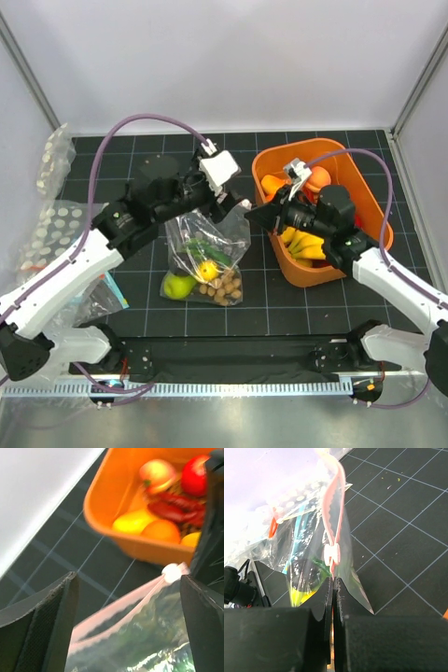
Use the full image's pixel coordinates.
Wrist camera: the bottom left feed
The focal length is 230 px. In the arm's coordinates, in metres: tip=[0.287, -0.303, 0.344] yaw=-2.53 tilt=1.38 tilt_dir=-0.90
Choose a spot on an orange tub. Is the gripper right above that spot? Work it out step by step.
Orange tub: pixel (105, 484)
Going straight down, the gripper lands at: (182, 638)
Error right in the image ≈ -0.107 m
Error up in the image ≈ 0.276 m
Image right, in the arm's axes = (cos(yaw), sin(yaw)) = (cos(-2.53), sin(-2.53)) = (-0.819, -0.574)
Image up, in the arm's axes = (-sin(yaw), cos(yaw)) = (0.574, -0.819)
Move = error right × image right + error up × image up = -0.107 × (-0.819, -0.574) + 0.276 × (0.574, -0.819) = (0.246, -0.165) m
Target = tip + move = (0.287, -0.303) + (0.246, -0.165) = (0.533, -0.468) m
Length of the move = √(0.246² + (-0.165)²) = 0.296 m
Lined up (within 0.02 m)? 0.296 ≥ 0.02, so no
